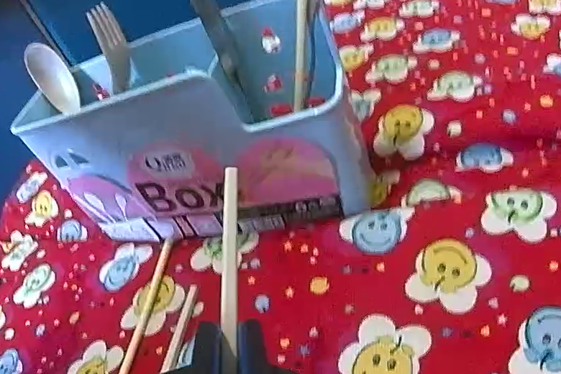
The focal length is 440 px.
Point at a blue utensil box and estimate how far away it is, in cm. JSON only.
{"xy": [141, 159], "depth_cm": 22.8}
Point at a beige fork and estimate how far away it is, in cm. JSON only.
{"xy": [108, 35], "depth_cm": 22.7}
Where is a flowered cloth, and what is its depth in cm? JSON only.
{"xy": [536, 298], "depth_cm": 15.0}
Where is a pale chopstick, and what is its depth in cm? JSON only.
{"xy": [165, 253], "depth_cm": 26.7}
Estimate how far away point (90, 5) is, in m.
0.73
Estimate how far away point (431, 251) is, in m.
0.19
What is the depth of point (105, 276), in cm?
28.6
